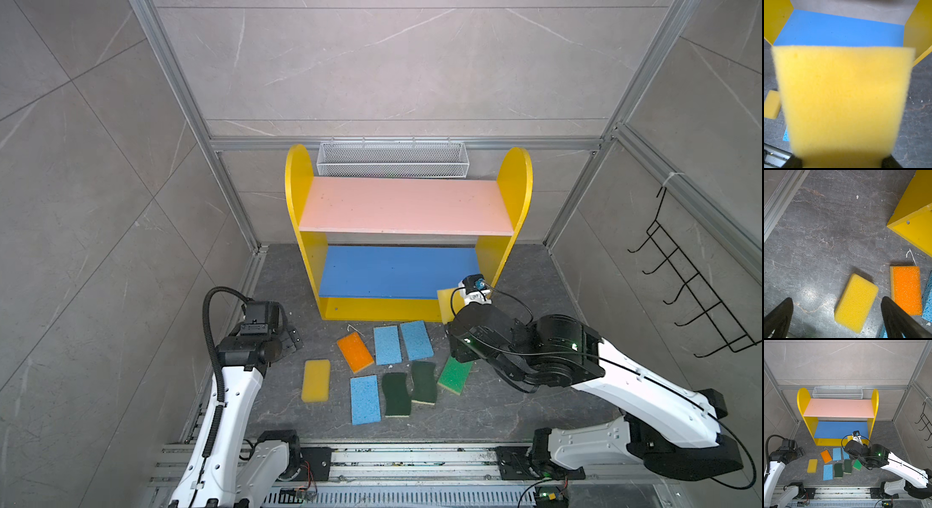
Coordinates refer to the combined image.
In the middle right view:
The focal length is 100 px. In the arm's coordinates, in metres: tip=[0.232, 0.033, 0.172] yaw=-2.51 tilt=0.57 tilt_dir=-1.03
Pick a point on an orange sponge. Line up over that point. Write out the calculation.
Orange sponge: pixel (906, 289)
Where the gripper would land: (833, 275)
Error right in the picture ≈ 0.185 m
Error up in the picture ≈ -0.031 m
Picture right, in the arm's axes = (cos(yaw), sin(yaw)) = (cos(-2.51), sin(-2.51)) = (-0.807, -0.590)
Picture up, in the arm's axes = (-sin(yaw), cos(yaw)) = (0.590, -0.807)
Move = error right × picture right + error up × picture up = 0.185 × (-0.807, -0.590) + (-0.031) × (0.590, -0.807) = (-0.168, -0.084) m
Target = tip + move = (0.232, 0.033) + (-0.168, -0.084) = (0.064, -0.051) m
Length of the move = √((-0.168)² + (-0.084)²) = 0.188 m
Already lined up (within 0.02 m)? 0.188 ≥ 0.02, so no
